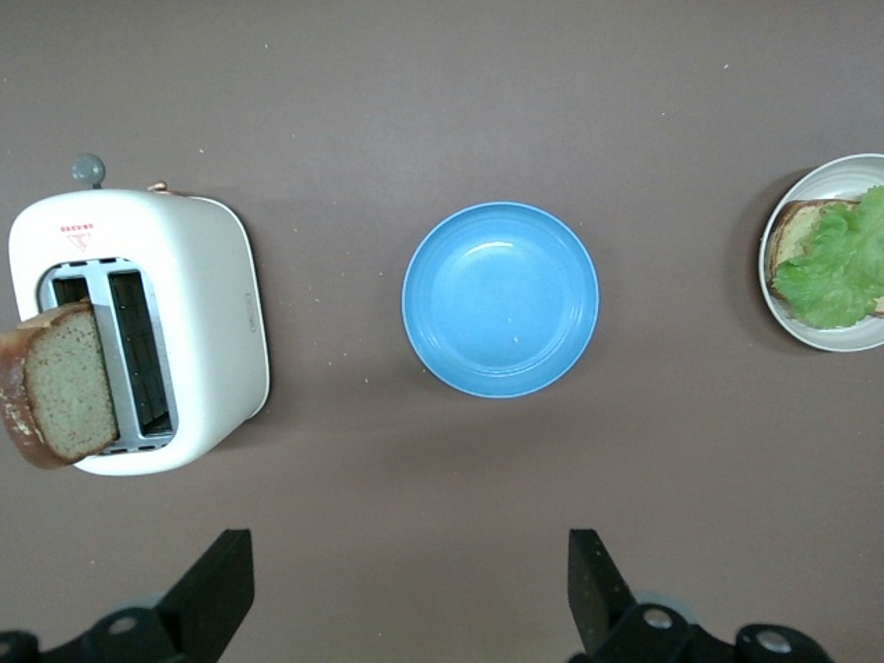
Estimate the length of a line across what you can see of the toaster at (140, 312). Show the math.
Real span ≈ 21.6 cm
Edges: (118, 189), (169, 469)
Apparent span = √((169 − 118)² + (469 − 189)²) = 285 px
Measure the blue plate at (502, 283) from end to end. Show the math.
Real span ≈ 19.6 cm
Edges: (431, 369), (569, 231)
Apparent span = √((569 − 431)² + (369 − 231)²) = 195 px
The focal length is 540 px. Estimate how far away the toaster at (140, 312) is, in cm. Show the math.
Depth = focal length × real span ÷ apparent span = 540 × 21.6 ÷ 285 = 40.9 cm
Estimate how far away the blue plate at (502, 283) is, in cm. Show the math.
Depth = focal length × real span ÷ apparent span = 540 × 19.6 ÷ 195 = 54.3 cm
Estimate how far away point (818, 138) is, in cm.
54.1
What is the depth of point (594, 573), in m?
0.122
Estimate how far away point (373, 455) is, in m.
0.590
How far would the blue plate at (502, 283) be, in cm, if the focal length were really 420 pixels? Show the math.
Depth = focal length × real span ÷ apparent span = 420 × 19.6 ÷ 195 = 42.2 cm
